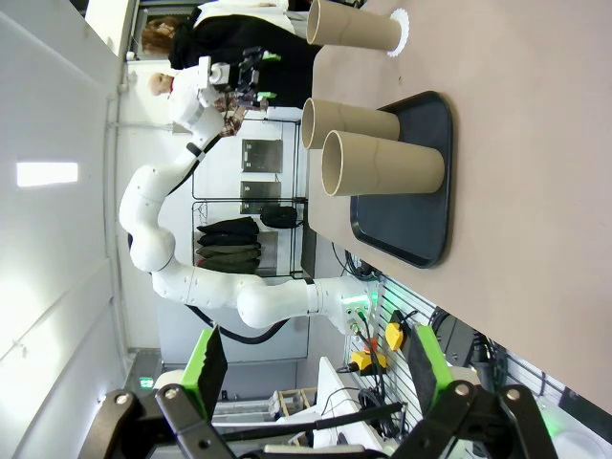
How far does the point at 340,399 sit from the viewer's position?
1071 millimetres

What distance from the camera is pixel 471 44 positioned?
367 millimetres

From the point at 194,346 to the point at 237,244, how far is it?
1454 millimetres

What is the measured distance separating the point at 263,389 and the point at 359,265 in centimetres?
437.9

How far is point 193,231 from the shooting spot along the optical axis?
4189mm

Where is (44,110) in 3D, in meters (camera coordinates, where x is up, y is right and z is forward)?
(1.049, -2.158, 2.116)

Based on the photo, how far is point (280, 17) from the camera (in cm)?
172.8

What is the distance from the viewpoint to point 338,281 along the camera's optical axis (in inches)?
39.99

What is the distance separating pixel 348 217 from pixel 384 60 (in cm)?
37.0

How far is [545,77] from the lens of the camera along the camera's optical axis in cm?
26.6

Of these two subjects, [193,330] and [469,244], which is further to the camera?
[193,330]

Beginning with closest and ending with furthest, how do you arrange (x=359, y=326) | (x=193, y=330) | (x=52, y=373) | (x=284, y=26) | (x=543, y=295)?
(x=543, y=295)
(x=359, y=326)
(x=284, y=26)
(x=52, y=373)
(x=193, y=330)

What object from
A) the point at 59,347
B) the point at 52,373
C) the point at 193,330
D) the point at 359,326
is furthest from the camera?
the point at 193,330

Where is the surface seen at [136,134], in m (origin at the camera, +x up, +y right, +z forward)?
(1.329, -2.189, 3.925)

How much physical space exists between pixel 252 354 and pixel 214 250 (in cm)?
155.4

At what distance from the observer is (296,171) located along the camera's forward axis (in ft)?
14.109

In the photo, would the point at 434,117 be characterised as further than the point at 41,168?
No

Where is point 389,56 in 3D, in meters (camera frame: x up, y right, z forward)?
(0.346, 0.157, 0.585)

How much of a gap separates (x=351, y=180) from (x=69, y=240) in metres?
3.274

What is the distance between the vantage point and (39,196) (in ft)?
7.171

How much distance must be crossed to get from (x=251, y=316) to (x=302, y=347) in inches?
149.85

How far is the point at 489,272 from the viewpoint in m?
0.374

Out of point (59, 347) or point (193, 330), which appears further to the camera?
point (193, 330)
